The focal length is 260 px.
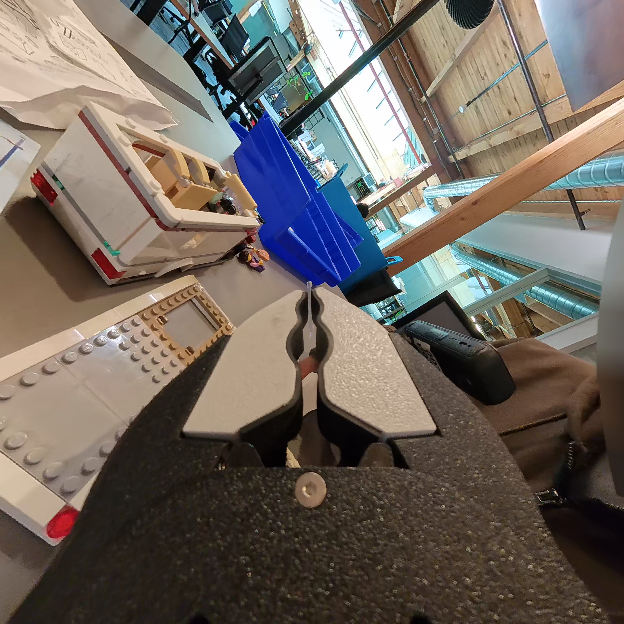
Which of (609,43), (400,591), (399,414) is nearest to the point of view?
(400,591)

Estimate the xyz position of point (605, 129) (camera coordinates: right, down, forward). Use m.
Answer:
(1.582, -0.985, 1.412)

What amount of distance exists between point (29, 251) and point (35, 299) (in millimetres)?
29

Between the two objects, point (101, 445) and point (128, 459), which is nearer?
point (128, 459)

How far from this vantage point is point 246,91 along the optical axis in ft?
5.19

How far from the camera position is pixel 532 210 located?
12.327ft

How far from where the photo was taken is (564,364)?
1.017 feet

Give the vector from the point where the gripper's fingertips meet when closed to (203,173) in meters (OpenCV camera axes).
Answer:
(-0.080, -0.093, 0.051)

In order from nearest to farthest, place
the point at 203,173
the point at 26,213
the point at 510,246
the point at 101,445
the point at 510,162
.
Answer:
the point at 101,445 < the point at 26,213 < the point at 203,173 < the point at 510,246 < the point at 510,162

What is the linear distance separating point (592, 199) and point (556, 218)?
0.39 meters

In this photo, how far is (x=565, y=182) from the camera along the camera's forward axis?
2.23 metres

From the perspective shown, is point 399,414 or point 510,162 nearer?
point 399,414

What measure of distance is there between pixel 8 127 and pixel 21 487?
7.48 inches

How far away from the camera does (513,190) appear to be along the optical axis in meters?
1.57

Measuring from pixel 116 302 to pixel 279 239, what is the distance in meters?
0.27

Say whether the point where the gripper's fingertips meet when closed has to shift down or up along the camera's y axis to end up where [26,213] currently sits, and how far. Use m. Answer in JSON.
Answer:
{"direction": "up", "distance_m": 0.043}

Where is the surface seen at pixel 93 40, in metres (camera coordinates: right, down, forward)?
(-0.217, -0.270, 0.260)

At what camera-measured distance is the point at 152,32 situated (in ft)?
1.61

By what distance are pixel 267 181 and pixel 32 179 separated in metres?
0.34

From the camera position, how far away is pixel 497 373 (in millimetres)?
176

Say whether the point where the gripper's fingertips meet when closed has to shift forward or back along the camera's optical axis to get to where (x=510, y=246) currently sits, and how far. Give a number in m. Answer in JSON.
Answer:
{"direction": "forward", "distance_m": 3.306}

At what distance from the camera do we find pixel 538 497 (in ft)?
0.74

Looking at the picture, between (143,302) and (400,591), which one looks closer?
(400,591)

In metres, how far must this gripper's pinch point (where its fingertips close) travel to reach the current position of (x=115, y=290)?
0.12

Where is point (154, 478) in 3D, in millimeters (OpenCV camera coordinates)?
(-33, 35, 55)

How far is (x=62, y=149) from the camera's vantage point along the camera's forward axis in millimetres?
131

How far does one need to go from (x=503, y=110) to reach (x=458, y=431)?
16.259ft
